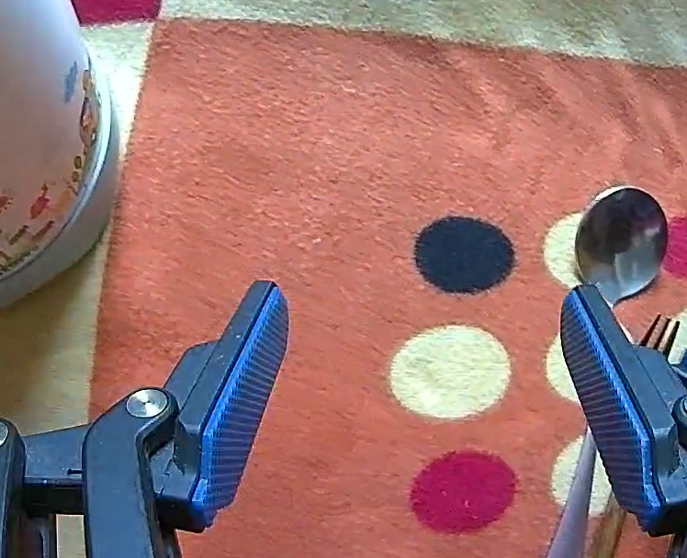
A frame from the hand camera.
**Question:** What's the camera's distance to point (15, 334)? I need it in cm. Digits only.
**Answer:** 16.7

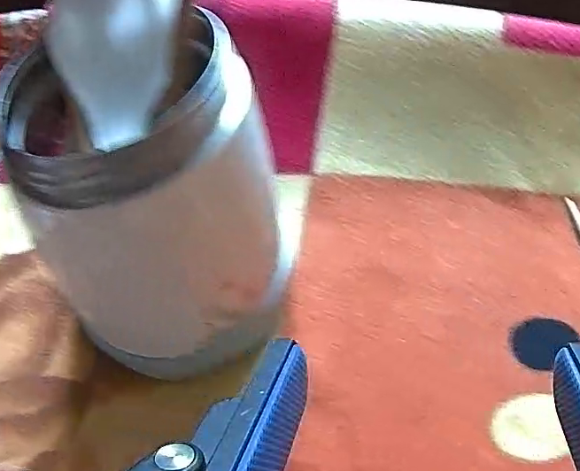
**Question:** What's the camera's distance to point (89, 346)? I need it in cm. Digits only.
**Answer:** 24.7

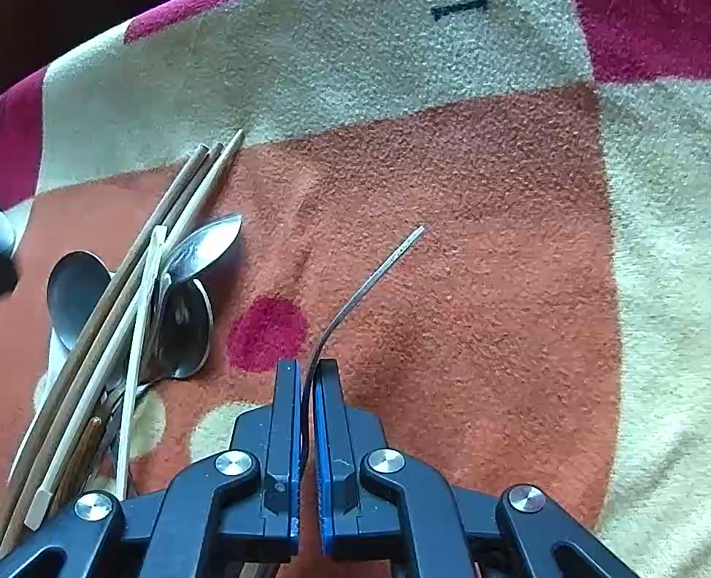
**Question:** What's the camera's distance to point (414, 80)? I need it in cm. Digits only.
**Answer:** 16.9

